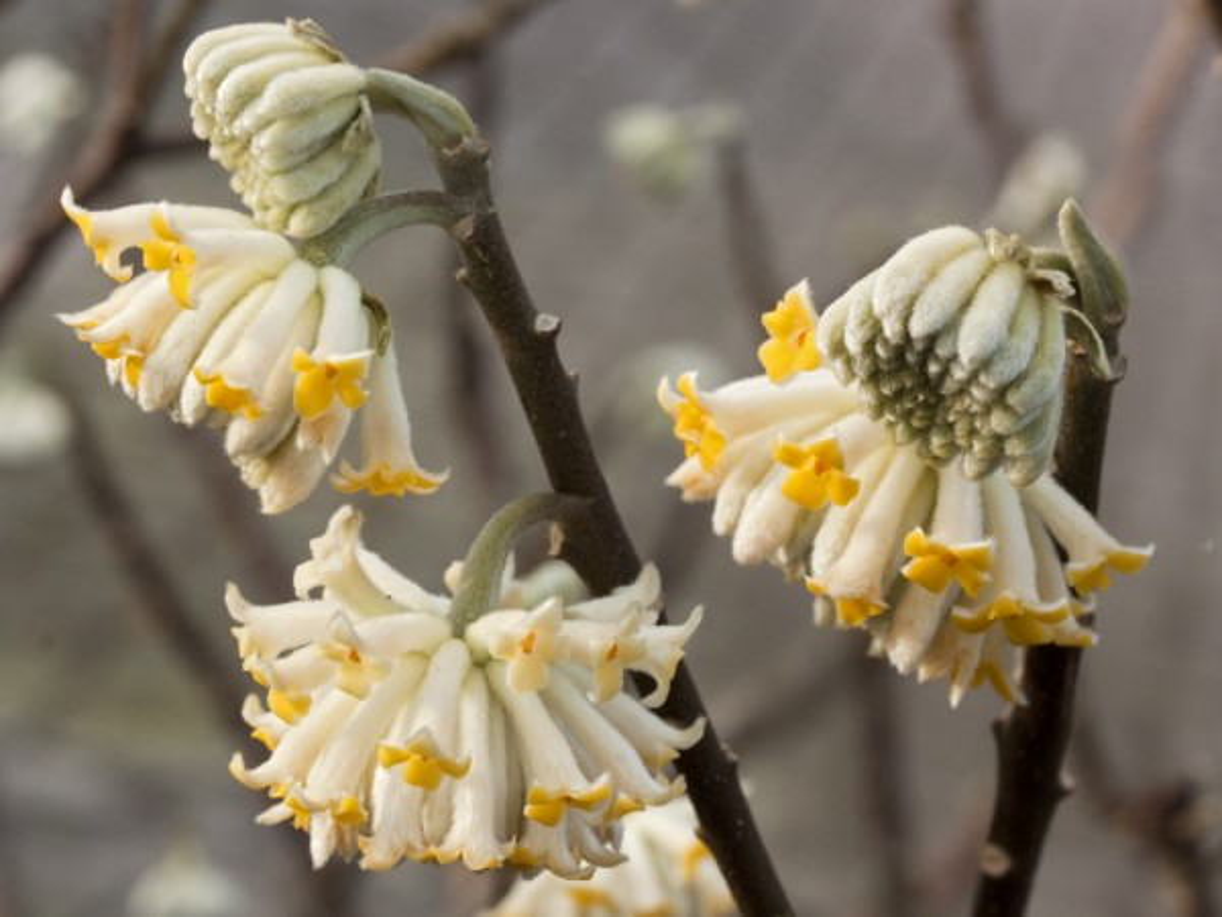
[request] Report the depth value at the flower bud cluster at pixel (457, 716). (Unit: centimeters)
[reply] About 27.1 cm.
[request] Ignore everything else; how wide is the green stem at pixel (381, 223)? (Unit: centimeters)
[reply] About 0.4 cm.
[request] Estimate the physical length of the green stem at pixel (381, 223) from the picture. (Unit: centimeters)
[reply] About 1.7 cm.
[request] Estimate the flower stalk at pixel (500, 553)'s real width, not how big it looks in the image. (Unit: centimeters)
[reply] About 0.4 cm.
